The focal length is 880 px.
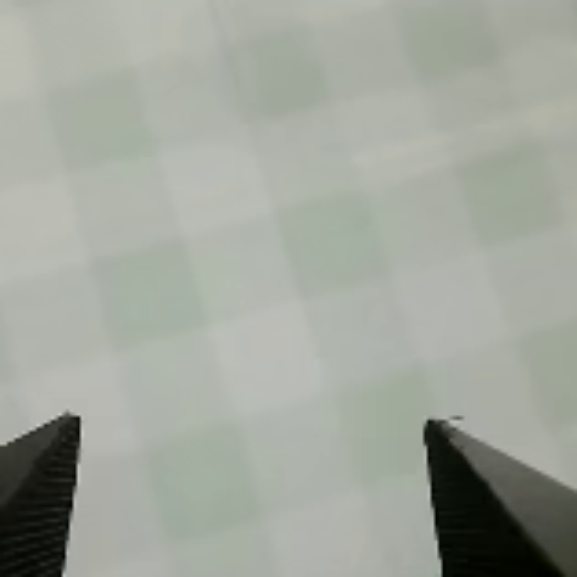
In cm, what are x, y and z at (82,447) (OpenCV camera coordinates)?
(-7.8, 6.0, 32.7)

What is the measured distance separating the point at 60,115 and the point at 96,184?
0.034m

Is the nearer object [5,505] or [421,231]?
[5,505]

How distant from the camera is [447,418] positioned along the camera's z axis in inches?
13.41

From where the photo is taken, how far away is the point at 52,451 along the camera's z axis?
110 millimetres

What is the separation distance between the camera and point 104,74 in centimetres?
36.3

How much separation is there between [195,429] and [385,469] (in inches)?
2.91

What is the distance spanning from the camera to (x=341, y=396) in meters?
0.339

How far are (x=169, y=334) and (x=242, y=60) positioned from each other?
0.394ft

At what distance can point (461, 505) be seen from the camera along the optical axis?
0.109 m

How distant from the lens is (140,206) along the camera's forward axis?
0.351 meters

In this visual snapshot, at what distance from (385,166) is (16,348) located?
16.4cm

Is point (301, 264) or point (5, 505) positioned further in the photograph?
point (301, 264)

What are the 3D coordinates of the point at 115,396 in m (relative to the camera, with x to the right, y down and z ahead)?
(-0.066, 0.041, 0.333)

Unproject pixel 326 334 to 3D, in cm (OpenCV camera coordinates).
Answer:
(1.5, 1.8, 34.5)

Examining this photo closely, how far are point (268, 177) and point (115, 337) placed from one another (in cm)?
9.0

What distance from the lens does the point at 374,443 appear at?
0.336 meters

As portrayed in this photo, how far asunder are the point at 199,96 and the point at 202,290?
0.082 metres

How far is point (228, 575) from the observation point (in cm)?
32.0

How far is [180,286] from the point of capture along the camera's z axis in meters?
0.345

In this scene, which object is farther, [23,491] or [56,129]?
[56,129]
